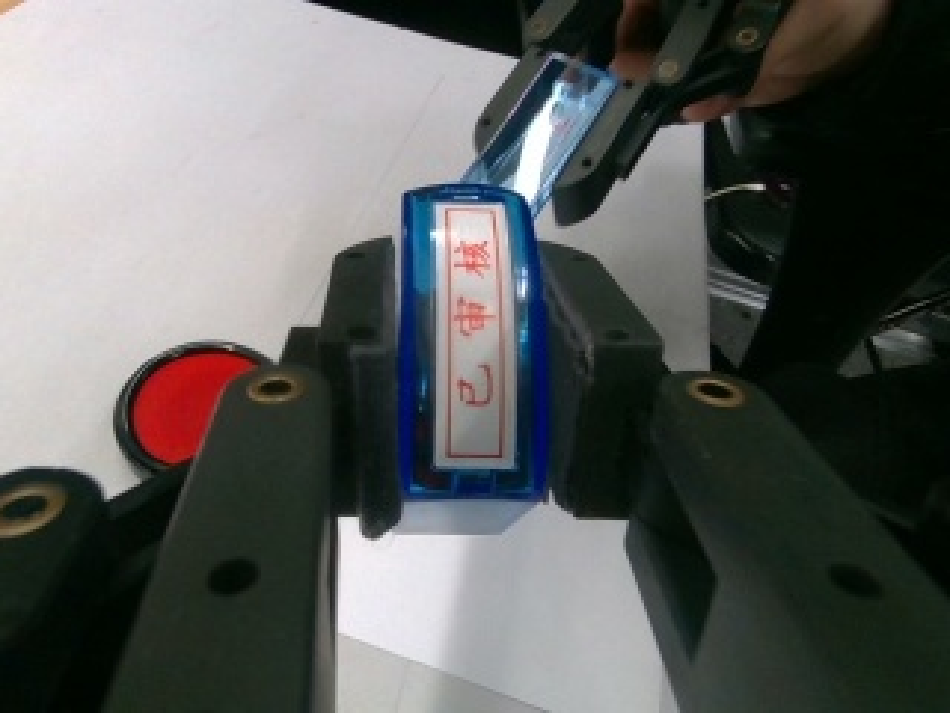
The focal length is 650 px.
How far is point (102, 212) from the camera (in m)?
0.334
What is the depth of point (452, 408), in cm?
9.8
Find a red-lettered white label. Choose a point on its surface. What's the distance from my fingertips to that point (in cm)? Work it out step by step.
Where the fingertips would meet: at (444, 328), depth ≈ 10.8 cm
Red-lettered white label: at (473, 396), depth ≈ 9.9 cm
Ahead = object depth − fingertip depth = 9.9 − 10.8 = -0.9 cm
Right of the fingertips ≈ 0.4 cm
Down from the fingertips ≈ 1.1 cm
Total distance = √(ahead² + right² + down²) = √((-0.9)² + 0.4² + 1.1²) = 1.5 cm
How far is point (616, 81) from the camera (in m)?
0.182
